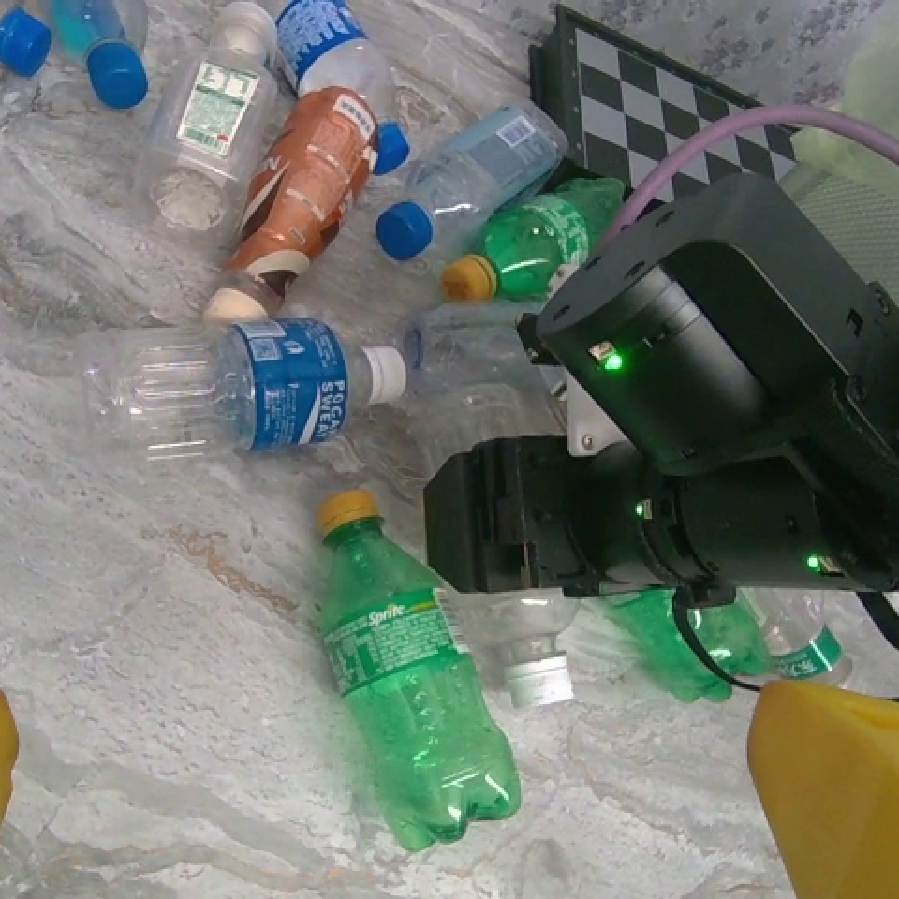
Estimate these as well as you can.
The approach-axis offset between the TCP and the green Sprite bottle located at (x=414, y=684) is 17.0cm.
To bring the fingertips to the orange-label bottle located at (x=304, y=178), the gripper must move 4.1cm left, 3.3cm up and 35.5cm forward.
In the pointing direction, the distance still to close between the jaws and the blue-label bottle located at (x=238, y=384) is 24.2cm.
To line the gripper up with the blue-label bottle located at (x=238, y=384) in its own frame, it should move 6.3cm left and 4.4cm down.
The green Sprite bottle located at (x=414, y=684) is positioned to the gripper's right.
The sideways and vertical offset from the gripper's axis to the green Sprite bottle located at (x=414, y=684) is 1.6cm right and 15.2cm down.
